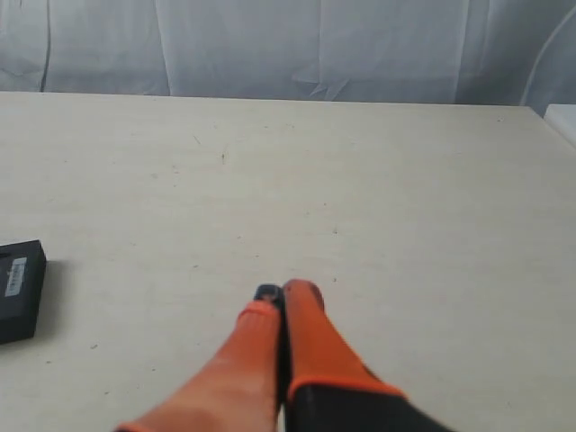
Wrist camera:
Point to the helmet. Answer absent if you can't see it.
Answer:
absent
What is the true 3D distance from the spot at pixel (438, 195) to the spot at pixel (471, 343) in cm? Leave out the unit.
Answer:
18.6
